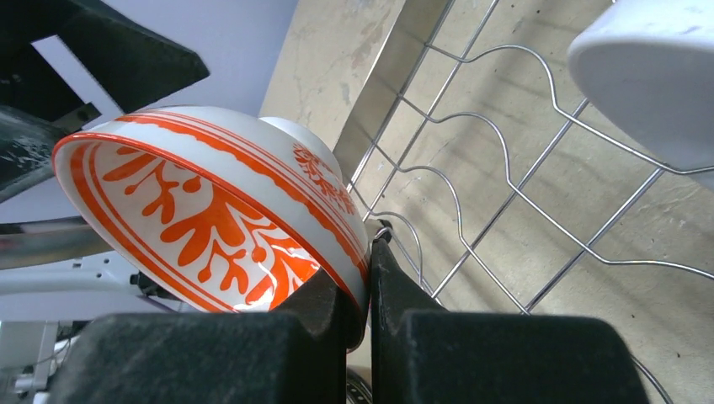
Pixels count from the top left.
Question: I need to know: is the surface at (333, 222) over 5 centimeters from the camera?
Answer: Yes

Question: Is the surface at (100, 321) nearer the camera than the surface at (466, 164), or is it the reverse?
Answer: surface at (100, 321)

Question: Estimate depth: the surface at (199, 291). In cm, please.
Answer: 16

Question: Which is nearer to us in this shot, the surface at (302, 306) or the surface at (439, 239)?
Answer: surface at (302, 306)

Question: How far does the surface at (434, 226) lie from the point of view of this shot (cm)?
Answer: 28

